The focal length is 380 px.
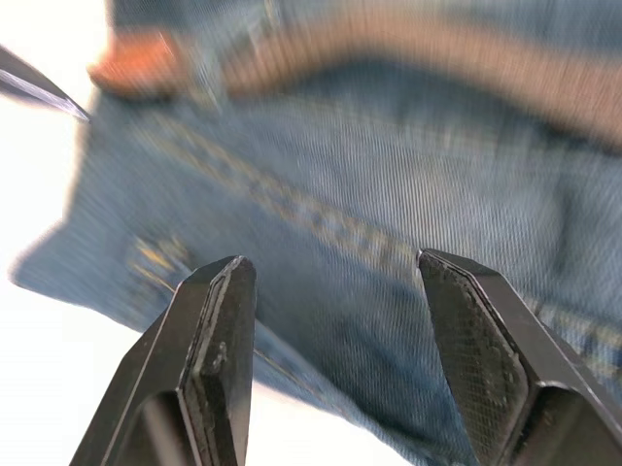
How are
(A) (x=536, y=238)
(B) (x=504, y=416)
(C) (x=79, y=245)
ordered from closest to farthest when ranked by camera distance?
(B) (x=504, y=416) → (A) (x=536, y=238) → (C) (x=79, y=245)

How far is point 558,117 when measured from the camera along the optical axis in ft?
0.353

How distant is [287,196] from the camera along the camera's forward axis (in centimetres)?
13.0

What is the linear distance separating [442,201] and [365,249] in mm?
28

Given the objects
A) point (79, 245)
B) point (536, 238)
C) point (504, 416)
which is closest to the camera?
point (504, 416)

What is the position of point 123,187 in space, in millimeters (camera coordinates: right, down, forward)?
(-74, -17, 151)

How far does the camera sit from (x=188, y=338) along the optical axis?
0.206 feet

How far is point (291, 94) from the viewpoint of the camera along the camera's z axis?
13.6cm

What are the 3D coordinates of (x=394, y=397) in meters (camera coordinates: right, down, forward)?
(0.023, 0.045, 0.103)

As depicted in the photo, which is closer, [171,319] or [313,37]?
[171,319]

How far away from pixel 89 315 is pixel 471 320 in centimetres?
13.8

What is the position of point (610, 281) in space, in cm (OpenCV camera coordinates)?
(7.7, 1.3, 9.6)

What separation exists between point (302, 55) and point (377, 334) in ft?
0.318

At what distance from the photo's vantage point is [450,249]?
0.111 m

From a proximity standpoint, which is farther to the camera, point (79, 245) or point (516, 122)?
point (79, 245)

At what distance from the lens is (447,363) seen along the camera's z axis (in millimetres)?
85

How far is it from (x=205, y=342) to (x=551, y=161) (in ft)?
0.348

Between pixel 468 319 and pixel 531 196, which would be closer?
pixel 468 319

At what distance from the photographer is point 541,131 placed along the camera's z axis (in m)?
0.111

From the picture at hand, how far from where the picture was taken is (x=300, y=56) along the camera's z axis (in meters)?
0.134

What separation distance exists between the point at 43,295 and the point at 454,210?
164 millimetres

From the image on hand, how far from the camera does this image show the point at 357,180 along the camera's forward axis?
125 millimetres
